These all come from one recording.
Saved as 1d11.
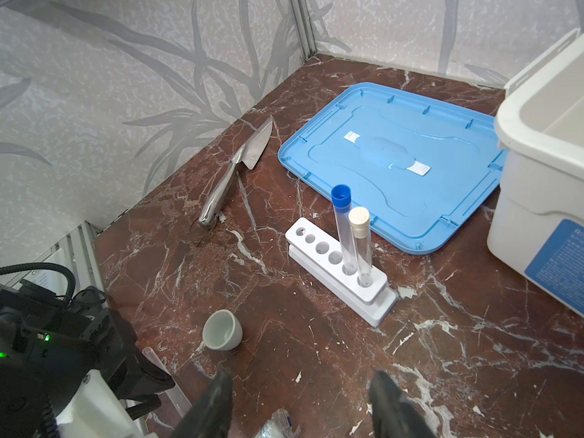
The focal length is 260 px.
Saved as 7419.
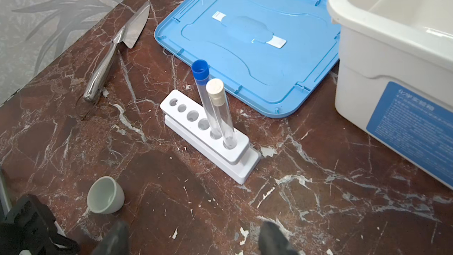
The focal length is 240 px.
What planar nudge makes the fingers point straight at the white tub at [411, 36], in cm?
15.2 cm to the right, 4.8 cm up
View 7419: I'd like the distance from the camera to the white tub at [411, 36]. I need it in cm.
~16.1 cm
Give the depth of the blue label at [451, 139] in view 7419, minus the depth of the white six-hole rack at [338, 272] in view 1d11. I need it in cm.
-10.6 cm
